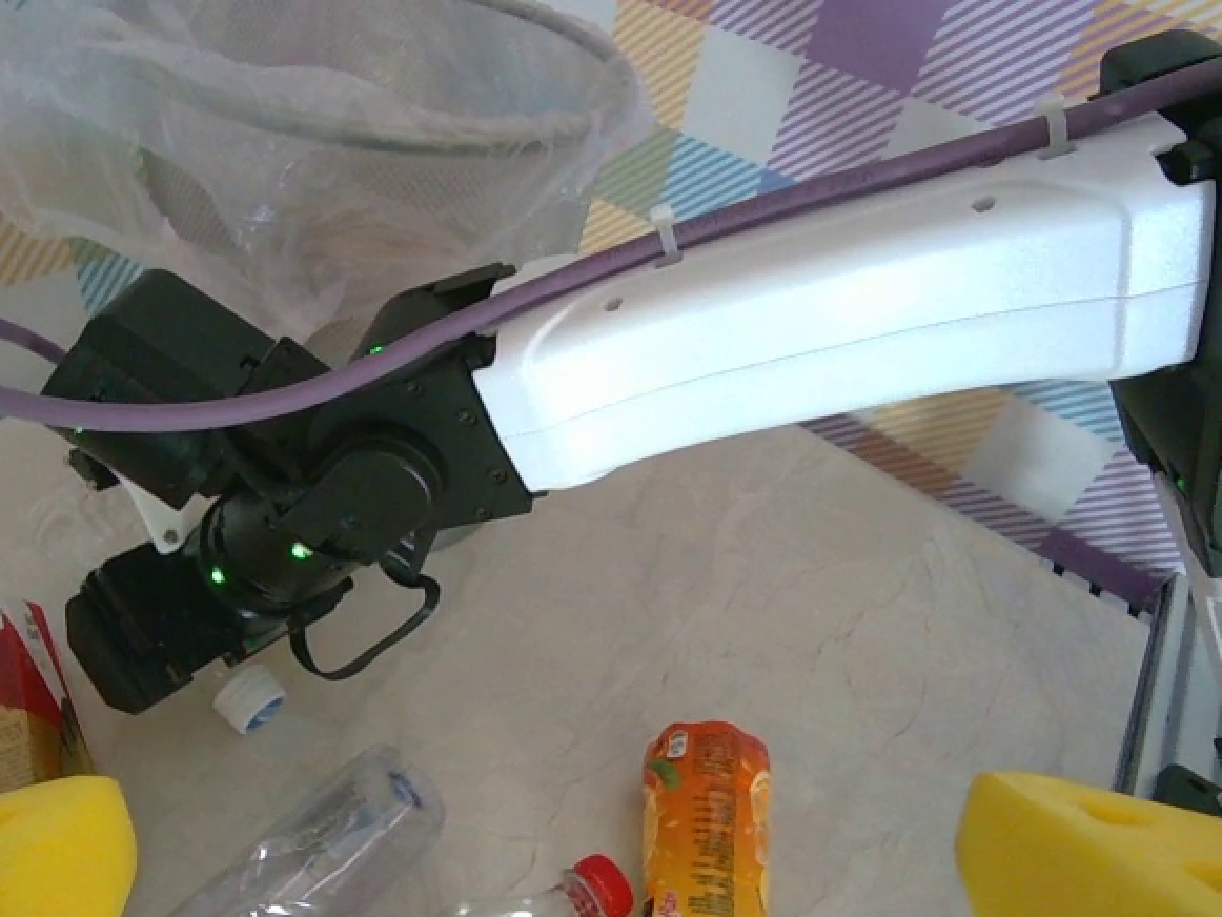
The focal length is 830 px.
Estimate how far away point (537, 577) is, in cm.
54.1
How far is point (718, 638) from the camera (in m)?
0.529
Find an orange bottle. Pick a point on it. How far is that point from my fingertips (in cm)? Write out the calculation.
Where the fingertips would meet: at (543, 820), depth ≈ 9.3 cm
Orange bottle: at (709, 863), depth ≈ 35.7 cm
Ahead = object depth - fingertip depth = 35.7 - 9.3 = 26.4 cm
Right of the fingertips ≈ 7.4 cm
Down from the fingertips ≈ 12.0 cm
Distance = sqrt(ahead^2 + right^2 + down^2) = sqrt(26.4^2 + 7.4^2 + 12.0^2) = 29.9 cm
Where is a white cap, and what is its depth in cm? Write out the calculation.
Position in the image: (249, 703)
Opposite edges: (226, 719), (272, 673)
Apparent size = sqrt((272 - 226)^2 + (719 - 673)^2) = 65 px
Real size ≈ 3.2 cm
Depth = focal length * real size / apparent size = 830 * 3.2 / 65 = 40.9 cm
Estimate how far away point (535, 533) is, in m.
0.569
